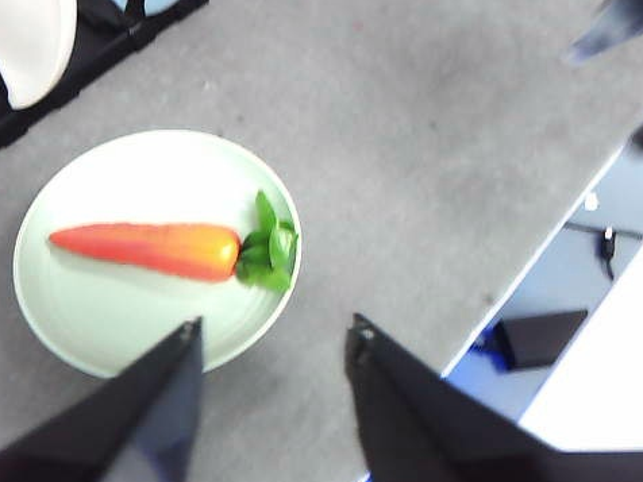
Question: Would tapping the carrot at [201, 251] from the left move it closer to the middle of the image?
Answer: yes

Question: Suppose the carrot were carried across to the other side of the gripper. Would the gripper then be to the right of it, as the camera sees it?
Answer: no

